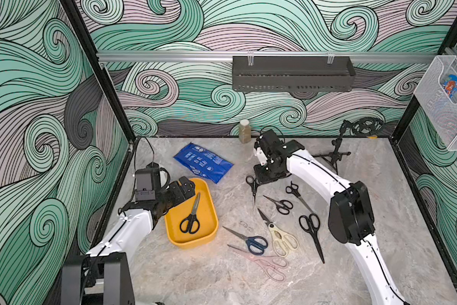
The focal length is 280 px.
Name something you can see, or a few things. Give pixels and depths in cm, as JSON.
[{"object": "large black scissors", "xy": [310, 224], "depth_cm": 96.8}, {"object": "black mini tripod", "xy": [366, 127], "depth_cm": 93.2}, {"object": "cream kitchen shears", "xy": [282, 241], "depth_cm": 92.0}, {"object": "blue handled scissors", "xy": [256, 244], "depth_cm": 91.1}, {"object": "pink handled scissors", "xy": [273, 265], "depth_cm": 87.1}]
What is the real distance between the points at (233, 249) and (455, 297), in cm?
67.2
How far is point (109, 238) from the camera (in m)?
0.512
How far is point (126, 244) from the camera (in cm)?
50.5
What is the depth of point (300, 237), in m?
0.935
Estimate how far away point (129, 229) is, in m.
0.545
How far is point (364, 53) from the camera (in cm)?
97.3
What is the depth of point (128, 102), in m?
1.151
